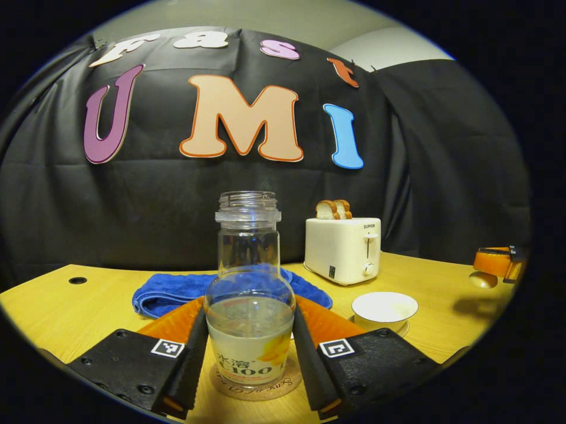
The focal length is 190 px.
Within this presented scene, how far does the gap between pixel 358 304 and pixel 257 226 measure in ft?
0.650

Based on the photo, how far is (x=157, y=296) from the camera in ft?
0.750

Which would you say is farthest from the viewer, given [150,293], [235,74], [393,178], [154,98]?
[393,178]

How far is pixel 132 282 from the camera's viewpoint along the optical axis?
31.4 centimetres

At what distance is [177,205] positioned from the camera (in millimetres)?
419

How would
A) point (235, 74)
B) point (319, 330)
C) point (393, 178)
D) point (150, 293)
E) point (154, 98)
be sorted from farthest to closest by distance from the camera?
point (393, 178) → point (235, 74) → point (154, 98) → point (150, 293) → point (319, 330)

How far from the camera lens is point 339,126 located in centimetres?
63.0

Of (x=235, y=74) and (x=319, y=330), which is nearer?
(x=319, y=330)

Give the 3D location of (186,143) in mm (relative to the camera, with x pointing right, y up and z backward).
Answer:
(-239, 203, -404)

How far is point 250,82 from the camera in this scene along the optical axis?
47.8 cm

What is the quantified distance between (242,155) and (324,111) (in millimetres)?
397

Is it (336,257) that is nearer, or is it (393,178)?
(336,257)

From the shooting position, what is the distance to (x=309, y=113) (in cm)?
57.1

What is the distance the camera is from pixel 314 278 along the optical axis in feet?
1.494

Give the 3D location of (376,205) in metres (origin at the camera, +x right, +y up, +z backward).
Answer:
(0.397, 0.033, -0.727)

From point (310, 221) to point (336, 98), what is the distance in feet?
1.978

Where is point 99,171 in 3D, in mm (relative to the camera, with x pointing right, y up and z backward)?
(-483, 133, -315)

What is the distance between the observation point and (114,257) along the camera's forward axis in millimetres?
356

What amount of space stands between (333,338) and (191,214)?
44.9 cm

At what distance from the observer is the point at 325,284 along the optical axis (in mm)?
417

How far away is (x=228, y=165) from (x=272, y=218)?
0.404 meters

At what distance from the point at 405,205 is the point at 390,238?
222mm

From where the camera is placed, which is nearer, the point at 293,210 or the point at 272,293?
the point at 272,293
